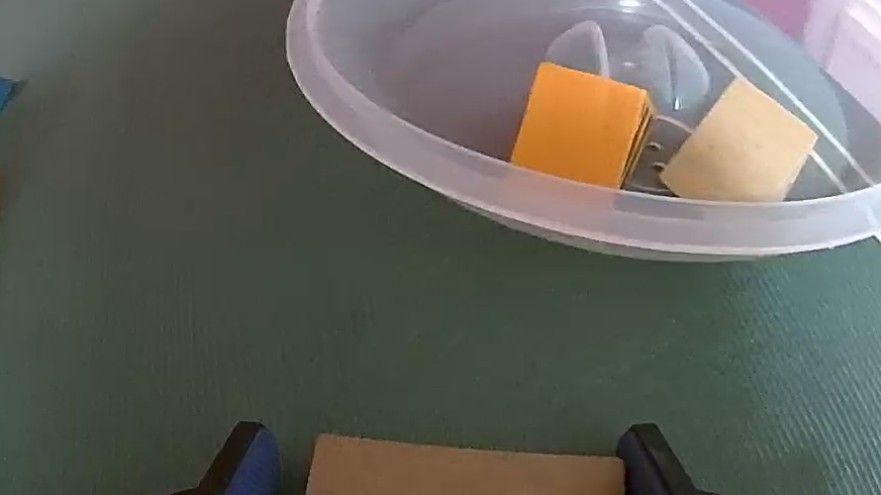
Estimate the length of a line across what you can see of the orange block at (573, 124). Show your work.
True size ≈ 3.2 cm
Endpoints: (525, 110), (640, 145)
Size in pixels = √((640 − 525)² + (145 − 110)²) = 120 px
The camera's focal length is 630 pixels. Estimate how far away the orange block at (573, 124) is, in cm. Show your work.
Depth = focal length × true size / size in pixels = 630 × 3.2 / 120 = 16.8 cm
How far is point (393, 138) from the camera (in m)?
0.138
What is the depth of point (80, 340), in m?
0.150
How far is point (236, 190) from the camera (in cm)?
18.3
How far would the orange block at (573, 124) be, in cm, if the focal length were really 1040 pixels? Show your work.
Depth = focal length × true size / size in pixels = 1040 × 3.2 / 120 = 27.7 cm
